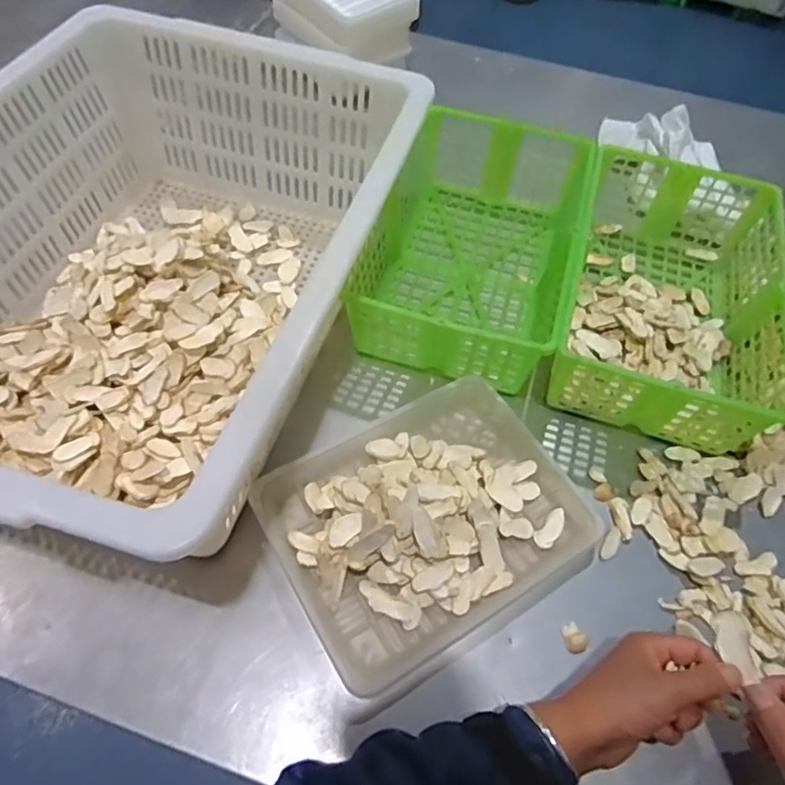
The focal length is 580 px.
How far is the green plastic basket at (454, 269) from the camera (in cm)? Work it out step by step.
Endpoints: (499, 118), (440, 375)
Real size ≈ 29.8 cm
Size in pixels = sqrt((499 - 440)^2 + (375 - 118)^2) = 264 px
Distance from the camera = focal length * real size / size in pixels = 580 * 29.8 / 264 = 65.5 cm
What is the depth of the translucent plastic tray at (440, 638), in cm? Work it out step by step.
Endpoints: (304, 614), (548, 453)
Real size ≈ 25.5 cm
Size in pixels = sqrt((548 - 304)^2 + (614 - 453)^2) = 292 px
Distance from the camera = focal length * real size / size in pixels = 580 * 25.5 / 292 = 50.7 cm
